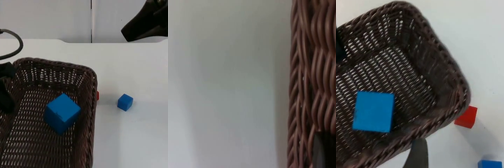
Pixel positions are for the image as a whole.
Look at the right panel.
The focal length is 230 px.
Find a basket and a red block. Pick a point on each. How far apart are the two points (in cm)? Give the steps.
Basket: at (445, 78), depth: about 33.0 cm
Red block: at (467, 116), depth: about 37.3 cm
Gap across the image: about 7.3 cm
Depth gap = 37.3 - 33.0 = 4.3 cm
Distance = sqrt(gap across the image^2 + depth gap^2) = sqrt(7.3^2 + 4.3^2) = 8.5 cm
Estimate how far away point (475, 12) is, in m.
0.508
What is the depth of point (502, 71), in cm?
43.9
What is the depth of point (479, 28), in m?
0.488
